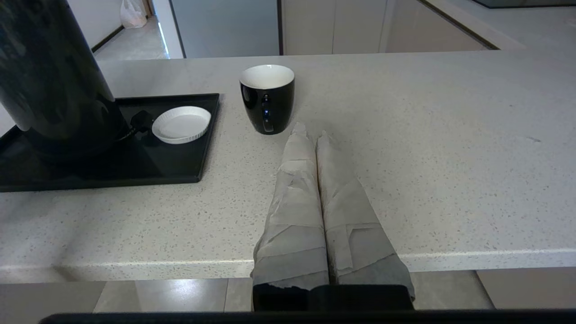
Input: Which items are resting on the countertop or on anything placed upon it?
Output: A cup, a tray, a large dark container and a small white dish.
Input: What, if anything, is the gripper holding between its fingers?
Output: Nothing.
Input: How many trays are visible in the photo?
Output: One.
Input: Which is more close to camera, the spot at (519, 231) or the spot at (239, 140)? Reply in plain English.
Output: Looking at the spot at (519, 231) and the spot at (239, 140), the camera sits closer to the spot at (519, 231).
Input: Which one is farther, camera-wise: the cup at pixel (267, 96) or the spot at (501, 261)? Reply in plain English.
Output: Of the cup at pixel (267, 96) and the spot at (501, 261), the more distant from the viewpoint is the cup at pixel (267, 96).
